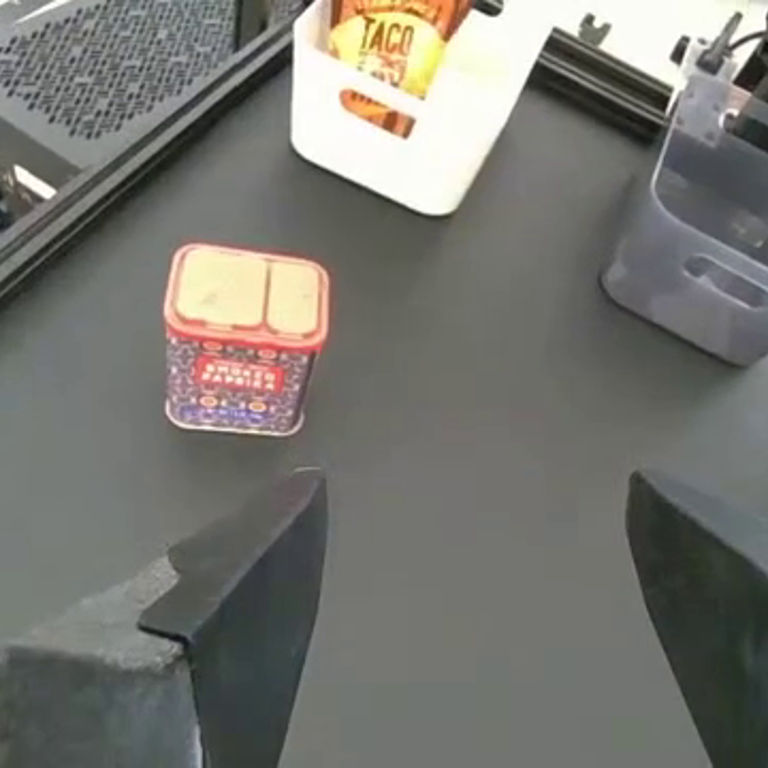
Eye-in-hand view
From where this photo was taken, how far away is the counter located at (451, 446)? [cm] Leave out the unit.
37.4
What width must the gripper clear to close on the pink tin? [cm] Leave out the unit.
6.2
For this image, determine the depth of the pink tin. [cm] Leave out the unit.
27.9
